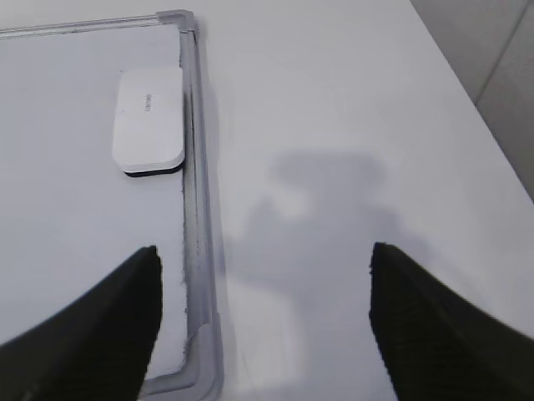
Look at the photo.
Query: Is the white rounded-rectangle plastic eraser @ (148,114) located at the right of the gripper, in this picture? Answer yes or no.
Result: No.
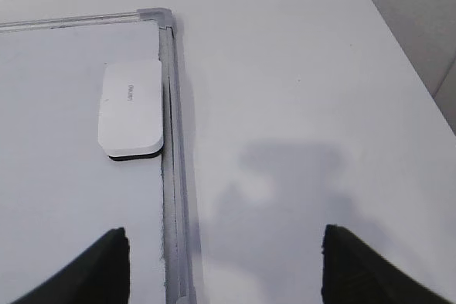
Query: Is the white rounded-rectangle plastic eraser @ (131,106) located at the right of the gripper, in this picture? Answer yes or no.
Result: No.
